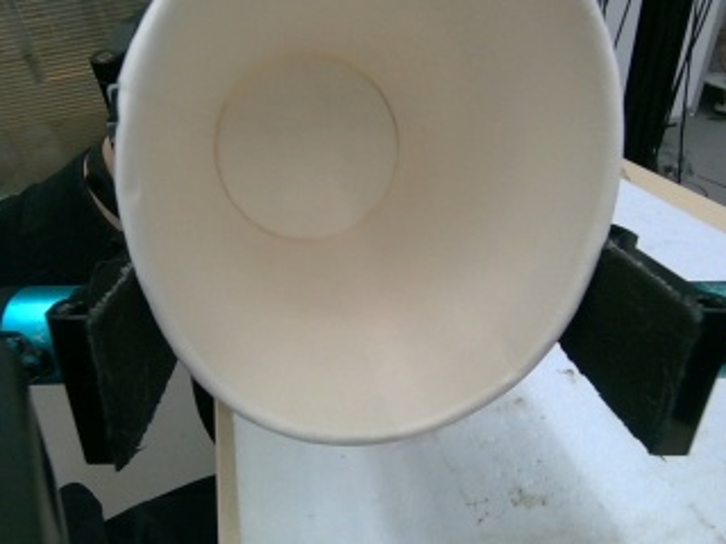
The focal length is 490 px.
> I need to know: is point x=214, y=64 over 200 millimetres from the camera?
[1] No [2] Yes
[1] No
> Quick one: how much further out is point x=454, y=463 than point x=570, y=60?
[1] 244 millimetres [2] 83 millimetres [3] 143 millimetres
[1] 244 millimetres
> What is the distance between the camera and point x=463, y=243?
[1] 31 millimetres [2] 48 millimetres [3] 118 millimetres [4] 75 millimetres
[3] 118 millimetres
